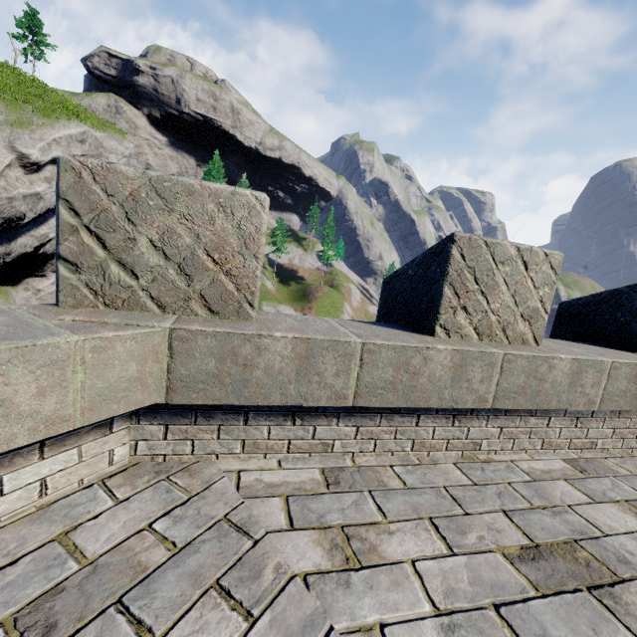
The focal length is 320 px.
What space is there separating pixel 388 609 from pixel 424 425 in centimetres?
153

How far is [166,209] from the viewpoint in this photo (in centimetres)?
222

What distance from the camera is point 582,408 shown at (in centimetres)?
319

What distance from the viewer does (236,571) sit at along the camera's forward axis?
5.24 feet

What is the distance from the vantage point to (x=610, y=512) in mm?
2496

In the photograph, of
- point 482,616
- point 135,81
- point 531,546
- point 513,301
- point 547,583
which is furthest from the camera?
point 135,81

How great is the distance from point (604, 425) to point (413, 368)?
255 centimetres

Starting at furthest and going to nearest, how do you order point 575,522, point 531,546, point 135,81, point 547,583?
point 135,81
point 575,522
point 531,546
point 547,583

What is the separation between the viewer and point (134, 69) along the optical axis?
5816cm

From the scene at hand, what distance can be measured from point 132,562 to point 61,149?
37.5m

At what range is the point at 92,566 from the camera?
60.8 inches

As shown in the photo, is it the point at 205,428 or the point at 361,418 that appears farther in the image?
the point at 361,418

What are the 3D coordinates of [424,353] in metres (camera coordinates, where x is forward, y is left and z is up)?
(2.58, -0.86, -0.29)

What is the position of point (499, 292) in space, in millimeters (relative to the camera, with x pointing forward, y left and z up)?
(3086, -1750, 256)

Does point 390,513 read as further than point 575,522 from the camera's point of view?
No

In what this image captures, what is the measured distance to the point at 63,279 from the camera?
2.15 meters

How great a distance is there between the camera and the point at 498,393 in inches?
113

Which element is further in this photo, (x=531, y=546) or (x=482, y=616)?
(x=531, y=546)

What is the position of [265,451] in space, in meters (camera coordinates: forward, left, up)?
(2.53, 0.42, -1.06)

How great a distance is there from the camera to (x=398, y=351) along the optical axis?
2.51 metres

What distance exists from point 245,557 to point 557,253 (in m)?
3.70

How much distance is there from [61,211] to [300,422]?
221cm

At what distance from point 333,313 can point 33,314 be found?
6051 cm
